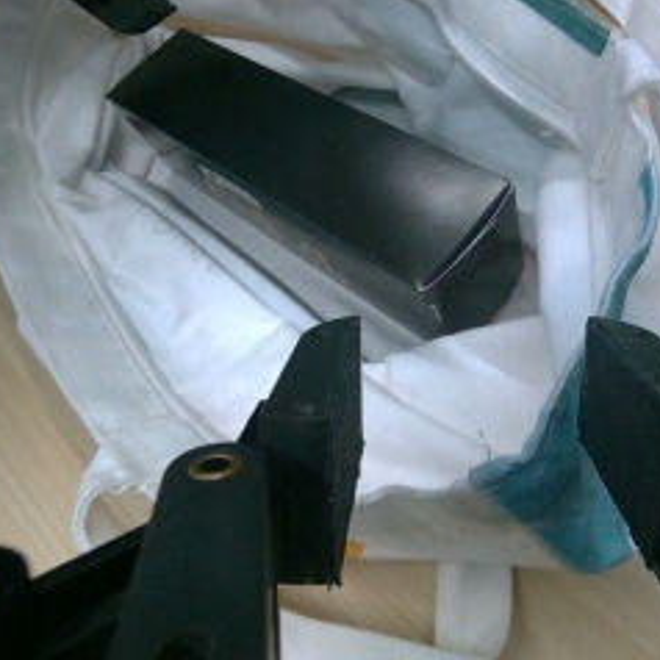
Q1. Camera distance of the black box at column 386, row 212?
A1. 198 mm

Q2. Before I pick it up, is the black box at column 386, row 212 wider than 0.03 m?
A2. yes

